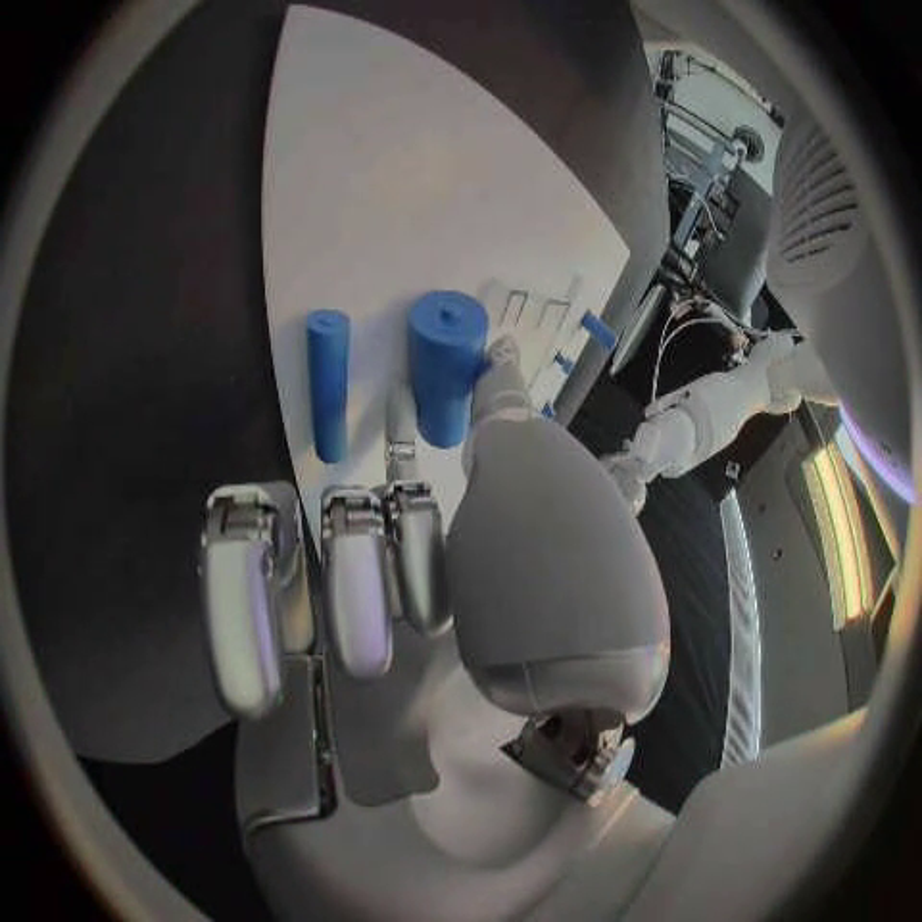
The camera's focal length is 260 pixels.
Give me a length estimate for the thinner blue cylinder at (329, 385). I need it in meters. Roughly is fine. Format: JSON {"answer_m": 0.05}
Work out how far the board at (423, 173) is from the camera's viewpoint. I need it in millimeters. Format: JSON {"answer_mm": 72}
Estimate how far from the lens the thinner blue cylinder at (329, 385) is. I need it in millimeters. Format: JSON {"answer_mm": 81}
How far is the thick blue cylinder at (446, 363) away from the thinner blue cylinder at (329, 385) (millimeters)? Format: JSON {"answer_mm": 48}
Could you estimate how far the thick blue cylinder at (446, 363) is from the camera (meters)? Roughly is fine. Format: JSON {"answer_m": 0.10}
